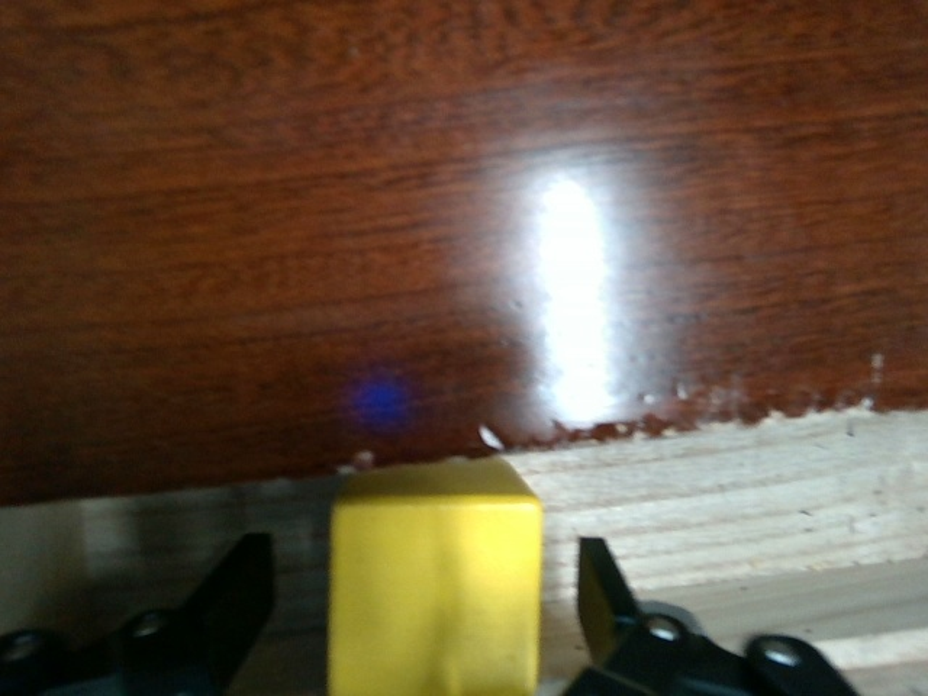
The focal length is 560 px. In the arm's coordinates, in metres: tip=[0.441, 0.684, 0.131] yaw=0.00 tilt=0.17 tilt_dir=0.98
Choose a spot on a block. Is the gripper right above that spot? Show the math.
Block: at (437, 582)
Going straight down, the gripper lands at: (430, 554)
Offset right in the image ≈ 0.000 m
Offset up in the image ≈ 0.004 m
Image right, in the arm's axes = (cos(yaw), sin(yaw)) = (cos(0.00), sin(0.00)) = (1.000, 0.000)
Image up, in the arm's axes = (-sin(yaw), cos(yaw)) = (0.000, 1.000)
Move = offset right × image right + offset up × image up = 0.000 × (1.000, 0.000) + 0.004 × (0.000, 1.000) = (0.000, 0.004) m
Target = tip + move = (0.441, 0.684) + (0.000, 0.004) = (0.441, 0.688) m
Distance to move = √(0.000² + 0.004²) = 0.004 m
Lined up (within 0.02 m)? 0.004 < 0.02, so yes
